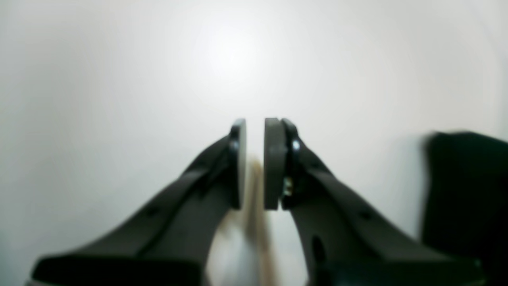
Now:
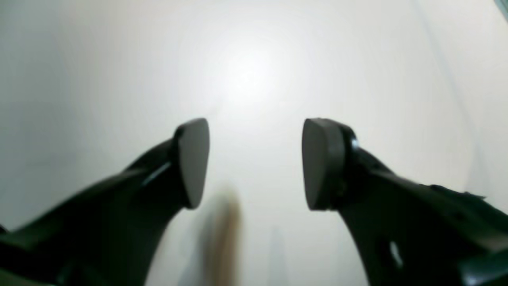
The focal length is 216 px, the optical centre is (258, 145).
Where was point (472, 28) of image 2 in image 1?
out of view
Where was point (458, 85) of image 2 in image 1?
out of view
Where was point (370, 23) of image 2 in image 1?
out of view
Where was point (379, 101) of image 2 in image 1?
[351, 29]
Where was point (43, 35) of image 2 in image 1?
out of view
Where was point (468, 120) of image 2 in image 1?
[499, 17]
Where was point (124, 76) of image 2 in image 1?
out of view
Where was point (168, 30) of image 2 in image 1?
[13, 21]
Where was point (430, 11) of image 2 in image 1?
out of view
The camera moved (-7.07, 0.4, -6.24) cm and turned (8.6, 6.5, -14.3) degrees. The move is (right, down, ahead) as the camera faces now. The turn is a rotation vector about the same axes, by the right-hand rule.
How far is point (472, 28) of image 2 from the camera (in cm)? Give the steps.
Same point in image 1: out of view, so can't triangulate
Depth ≈ 32.9 cm
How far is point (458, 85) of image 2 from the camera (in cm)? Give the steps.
Same point in image 1: out of view, so can't triangulate
Depth ≈ 29.6 cm
